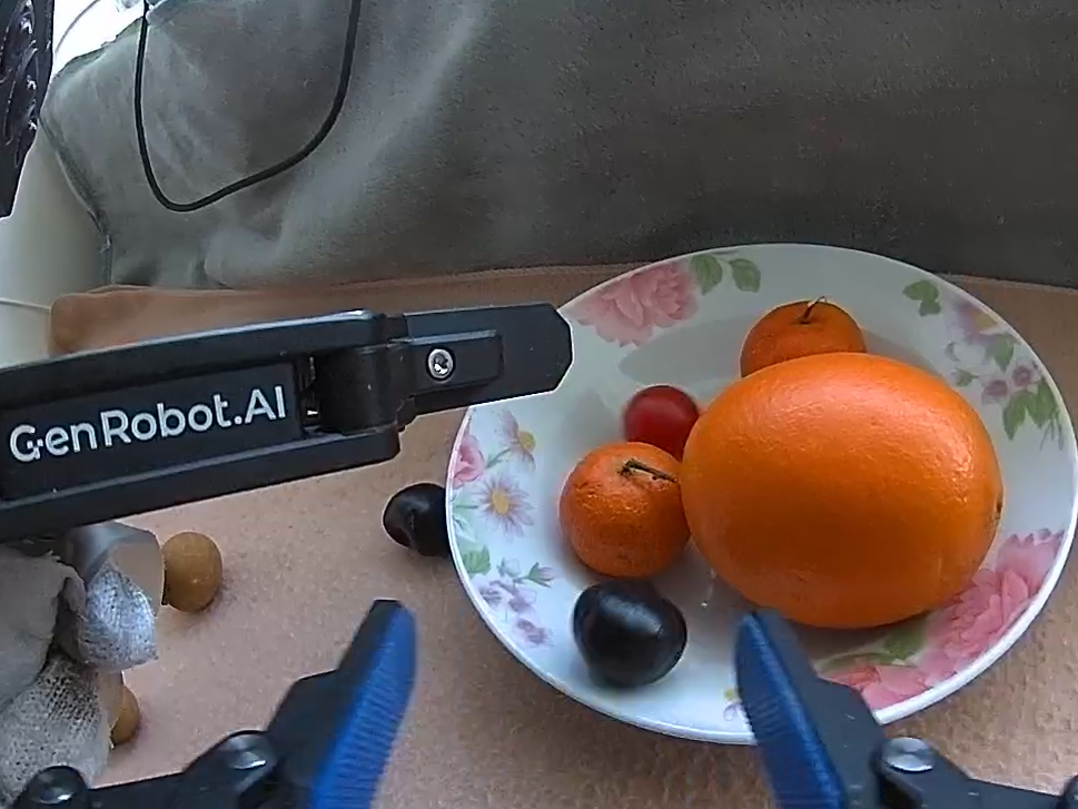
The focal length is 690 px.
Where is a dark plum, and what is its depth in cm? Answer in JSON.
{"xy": [629, 633], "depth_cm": 14.1}
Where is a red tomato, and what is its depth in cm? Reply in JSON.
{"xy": [660, 414], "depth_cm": 20.2}
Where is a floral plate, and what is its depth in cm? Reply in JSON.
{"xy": [1039, 453], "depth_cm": 15.2}
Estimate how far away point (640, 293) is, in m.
0.24
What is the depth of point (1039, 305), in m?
0.21
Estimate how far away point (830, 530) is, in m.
0.13
